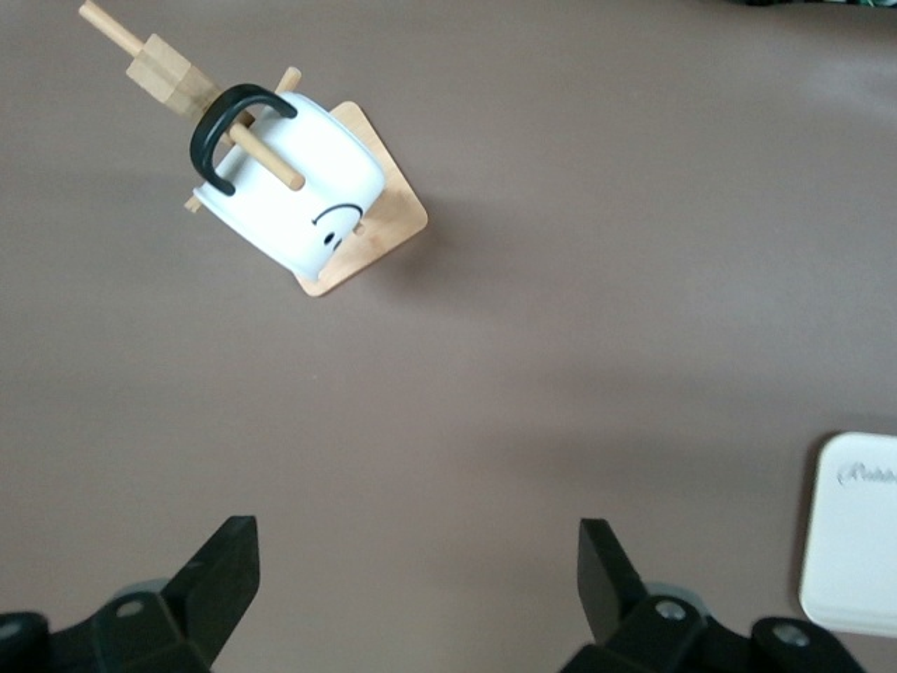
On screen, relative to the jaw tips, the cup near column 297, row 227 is higher.
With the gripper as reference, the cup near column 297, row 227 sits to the left.
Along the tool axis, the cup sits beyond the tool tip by 17 cm.
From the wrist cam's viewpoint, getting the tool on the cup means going up.
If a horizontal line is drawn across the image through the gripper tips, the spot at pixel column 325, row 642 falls below it.
